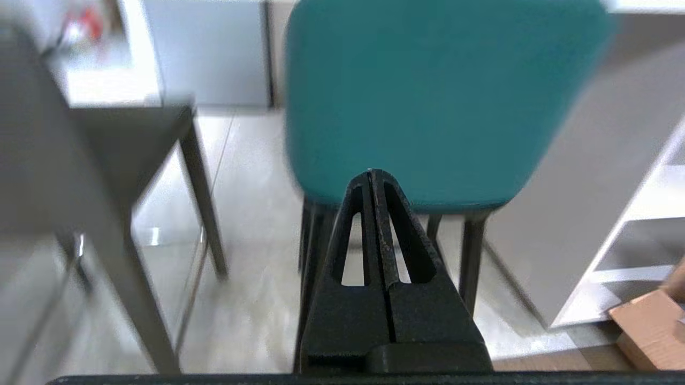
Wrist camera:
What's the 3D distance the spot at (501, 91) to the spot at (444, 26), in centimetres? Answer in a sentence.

In the real scene, the spot at (501, 91) and the spot at (444, 26) are separated by 10.6 cm, point to point.

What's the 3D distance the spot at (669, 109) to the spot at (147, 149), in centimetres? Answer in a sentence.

In the real scene, the spot at (669, 109) and the spot at (147, 149) are separated by 86.1 cm, point to point.

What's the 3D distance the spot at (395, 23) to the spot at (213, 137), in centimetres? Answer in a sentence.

In the real scene, the spot at (395, 23) and the spot at (213, 137) are separated by 172.8 cm, point to point.

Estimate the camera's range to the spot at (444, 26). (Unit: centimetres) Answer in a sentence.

The camera sees the spot at (444, 26) at a depth of 32.9 cm.

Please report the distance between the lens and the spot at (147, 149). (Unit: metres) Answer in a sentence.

The range from the camera to the spot at (147, 149) is 0.538 m.

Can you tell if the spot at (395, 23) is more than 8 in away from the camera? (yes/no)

yes

